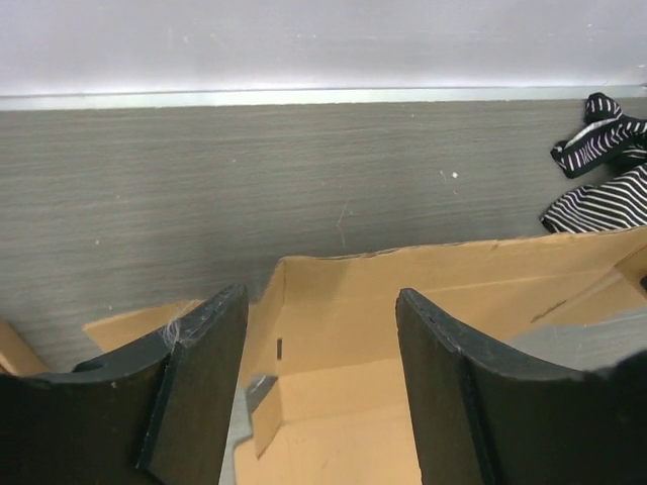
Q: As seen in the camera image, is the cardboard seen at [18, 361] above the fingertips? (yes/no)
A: no
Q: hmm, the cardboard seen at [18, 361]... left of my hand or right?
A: left
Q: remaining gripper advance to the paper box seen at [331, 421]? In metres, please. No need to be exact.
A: 0.04 m
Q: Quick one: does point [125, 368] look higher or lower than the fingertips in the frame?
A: lower
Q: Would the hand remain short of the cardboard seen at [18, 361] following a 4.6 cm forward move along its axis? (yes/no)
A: yes
